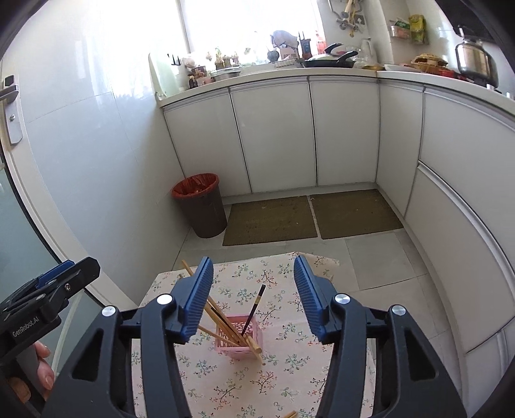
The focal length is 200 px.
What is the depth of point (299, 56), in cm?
105.4
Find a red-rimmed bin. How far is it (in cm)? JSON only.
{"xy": [197, 195], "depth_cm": 92.6}
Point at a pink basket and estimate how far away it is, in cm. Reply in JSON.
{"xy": [238, 353], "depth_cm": 31.8}
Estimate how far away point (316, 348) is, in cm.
33.9
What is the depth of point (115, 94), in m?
0.57
